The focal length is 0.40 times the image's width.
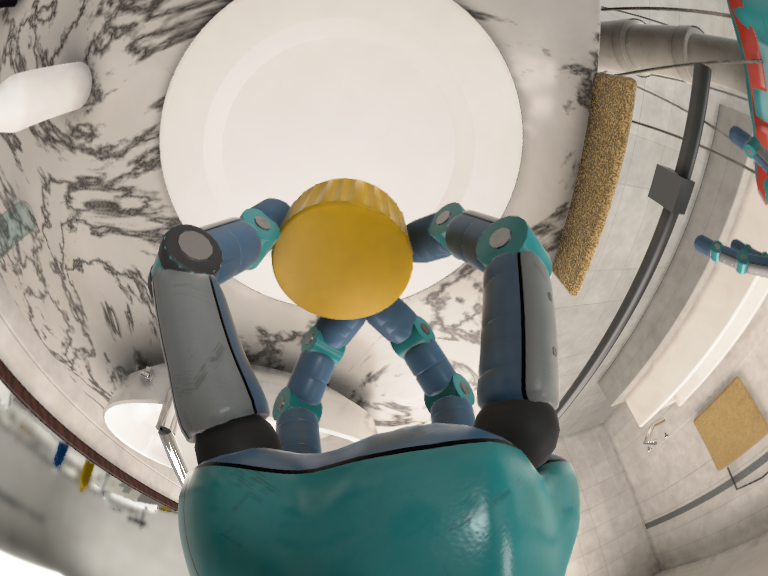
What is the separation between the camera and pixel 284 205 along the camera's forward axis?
0.321ft

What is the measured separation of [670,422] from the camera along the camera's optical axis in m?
2.31

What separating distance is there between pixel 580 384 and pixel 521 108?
42.3cm

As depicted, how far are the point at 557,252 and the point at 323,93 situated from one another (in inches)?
15.67

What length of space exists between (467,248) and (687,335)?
2.90 m

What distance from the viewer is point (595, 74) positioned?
0.844ft

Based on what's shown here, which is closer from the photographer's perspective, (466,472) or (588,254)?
(466,472)

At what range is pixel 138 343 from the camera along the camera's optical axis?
47.7cm

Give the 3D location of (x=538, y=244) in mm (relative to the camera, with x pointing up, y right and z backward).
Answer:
(10, 36, -65)

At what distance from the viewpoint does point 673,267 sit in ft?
5.43

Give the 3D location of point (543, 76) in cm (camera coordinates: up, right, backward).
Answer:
(25.1, 18.9, -26.8)

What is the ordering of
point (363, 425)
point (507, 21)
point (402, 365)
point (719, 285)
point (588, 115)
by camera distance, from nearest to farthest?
point (507, 21) → point (588, 115) → point (363, 425) → point (402, 365) → point (719, 285)

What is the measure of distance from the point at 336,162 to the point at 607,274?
6.853 feet

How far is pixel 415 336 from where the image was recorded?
116 mm

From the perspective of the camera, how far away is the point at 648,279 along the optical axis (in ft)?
0.92

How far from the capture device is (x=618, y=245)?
1.55 metres

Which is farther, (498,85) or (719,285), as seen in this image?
(719,285)

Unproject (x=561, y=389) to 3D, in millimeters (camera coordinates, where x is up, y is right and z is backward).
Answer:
(-1011, 1768, -2586)

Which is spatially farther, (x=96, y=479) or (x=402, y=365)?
(x=96, y=479)

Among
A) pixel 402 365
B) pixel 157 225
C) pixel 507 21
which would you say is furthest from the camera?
pixel 402 365

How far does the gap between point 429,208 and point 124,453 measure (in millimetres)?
1598

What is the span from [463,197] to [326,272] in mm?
300

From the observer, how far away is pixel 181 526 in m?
0.03
